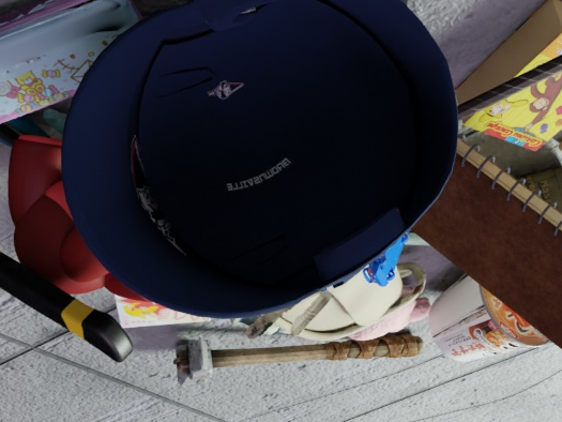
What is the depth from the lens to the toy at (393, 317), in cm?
117.0
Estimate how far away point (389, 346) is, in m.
1.191
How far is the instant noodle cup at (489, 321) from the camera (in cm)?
114.0
